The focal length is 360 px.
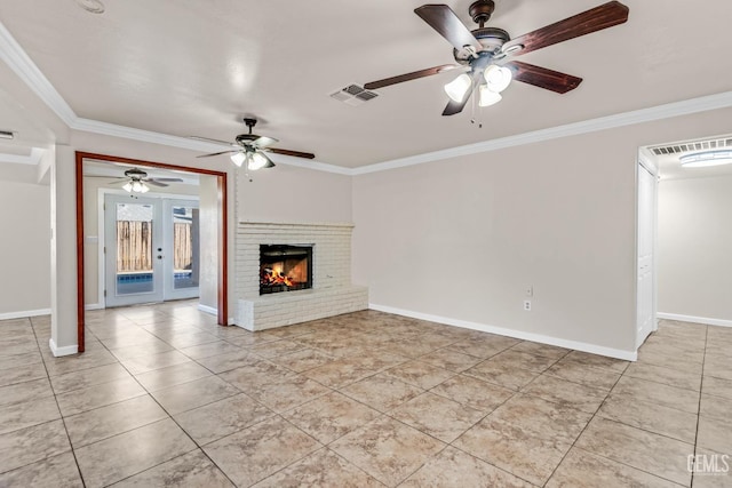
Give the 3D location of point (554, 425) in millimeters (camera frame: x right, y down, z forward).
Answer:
(1284, 1241, 2461)

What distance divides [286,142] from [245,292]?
87.2 inches

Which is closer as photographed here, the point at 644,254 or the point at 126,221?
the point at 644,254

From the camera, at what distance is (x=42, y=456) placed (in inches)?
83.6

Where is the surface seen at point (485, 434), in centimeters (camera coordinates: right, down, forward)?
(78, 124, 235)

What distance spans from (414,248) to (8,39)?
15.6ft

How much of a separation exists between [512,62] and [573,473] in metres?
2.31

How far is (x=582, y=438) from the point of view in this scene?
2.31 m

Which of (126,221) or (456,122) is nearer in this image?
(456,122)

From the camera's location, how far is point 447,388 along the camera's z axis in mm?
3068

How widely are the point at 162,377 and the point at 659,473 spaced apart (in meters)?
3.69

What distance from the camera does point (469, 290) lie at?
5.01 metres

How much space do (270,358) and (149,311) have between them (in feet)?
12.1

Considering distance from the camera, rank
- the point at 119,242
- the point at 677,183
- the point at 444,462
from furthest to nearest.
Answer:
1. the point at 119,242
2. the point at 677,183
3. the point at 444,462

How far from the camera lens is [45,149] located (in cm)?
447

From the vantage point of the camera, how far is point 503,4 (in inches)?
77.2

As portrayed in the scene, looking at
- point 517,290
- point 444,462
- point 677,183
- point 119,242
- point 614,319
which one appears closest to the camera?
point 444,462

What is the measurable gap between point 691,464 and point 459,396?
140 cm

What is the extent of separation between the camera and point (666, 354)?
3955mm

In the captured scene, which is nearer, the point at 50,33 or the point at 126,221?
the point at 50,33

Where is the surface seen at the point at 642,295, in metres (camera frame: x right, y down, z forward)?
(3.24, 0.60, 4.23)

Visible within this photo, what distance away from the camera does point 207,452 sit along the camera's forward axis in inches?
84.6

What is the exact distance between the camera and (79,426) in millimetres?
2439
